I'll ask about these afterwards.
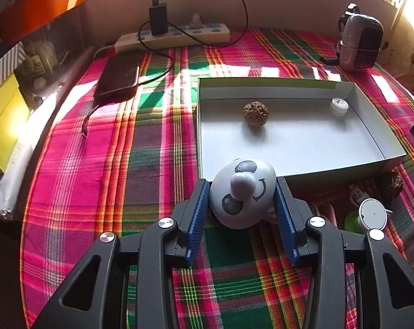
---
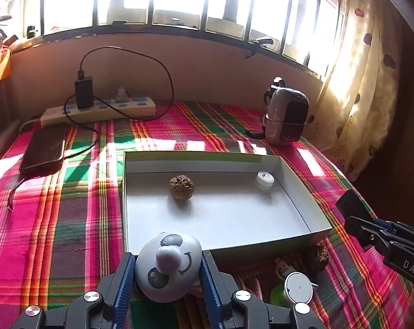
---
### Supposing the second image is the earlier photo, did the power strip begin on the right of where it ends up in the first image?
no

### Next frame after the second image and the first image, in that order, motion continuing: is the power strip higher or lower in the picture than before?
higher

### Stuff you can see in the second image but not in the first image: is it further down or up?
up

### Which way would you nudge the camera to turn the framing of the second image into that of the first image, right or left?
left

